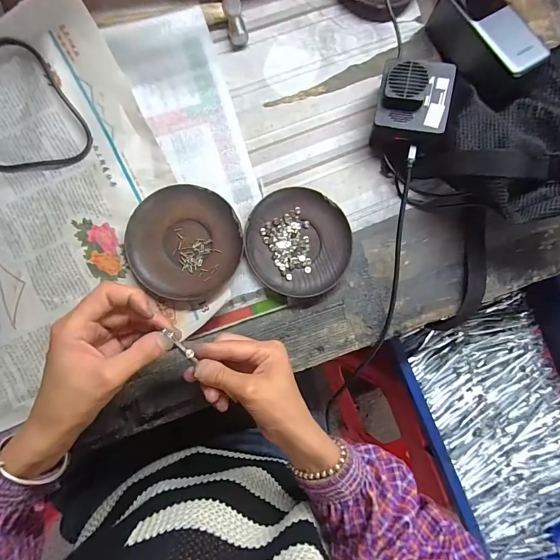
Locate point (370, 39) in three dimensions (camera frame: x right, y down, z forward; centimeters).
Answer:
(10.6, -28.3, 41.8)

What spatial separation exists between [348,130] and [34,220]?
355mm

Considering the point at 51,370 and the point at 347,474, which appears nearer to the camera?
the point at 51,370

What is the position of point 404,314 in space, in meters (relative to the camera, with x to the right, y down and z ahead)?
(0.143, 0.039, 0.409)

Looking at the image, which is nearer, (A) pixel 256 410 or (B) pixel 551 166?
(A) pixel 256 410

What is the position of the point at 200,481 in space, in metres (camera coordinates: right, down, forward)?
(-0.086, 0.219, 0.386)

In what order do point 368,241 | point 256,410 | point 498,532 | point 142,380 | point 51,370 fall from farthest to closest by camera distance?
1. point 498,532
2. point 368,241
3. point 142,380
4. point 256,410
5. point 51,370

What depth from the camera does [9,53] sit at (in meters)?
0.351

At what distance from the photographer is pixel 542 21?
17.54 inches

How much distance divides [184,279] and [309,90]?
0.260 metres

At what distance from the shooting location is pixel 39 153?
36.5 cm

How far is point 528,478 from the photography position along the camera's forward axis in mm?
551

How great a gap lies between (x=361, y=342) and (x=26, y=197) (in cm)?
38.9

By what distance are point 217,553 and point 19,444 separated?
17.9cm

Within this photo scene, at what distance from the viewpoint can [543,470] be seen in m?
0.557

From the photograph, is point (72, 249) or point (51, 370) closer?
point (51, 370)

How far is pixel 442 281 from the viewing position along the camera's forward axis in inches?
16.42

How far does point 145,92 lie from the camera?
38.8cm

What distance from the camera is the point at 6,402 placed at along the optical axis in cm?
35.2

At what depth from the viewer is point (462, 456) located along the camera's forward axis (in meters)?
0.537

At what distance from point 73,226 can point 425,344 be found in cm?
48.3

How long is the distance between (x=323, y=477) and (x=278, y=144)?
343mm

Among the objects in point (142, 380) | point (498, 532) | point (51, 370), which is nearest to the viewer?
point (51, 370)
